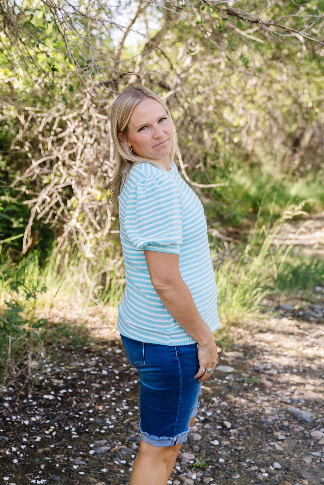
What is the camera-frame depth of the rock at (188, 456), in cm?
258.0
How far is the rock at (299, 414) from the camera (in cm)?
300.4
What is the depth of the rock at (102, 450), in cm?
251.2
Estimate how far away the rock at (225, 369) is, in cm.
353.9
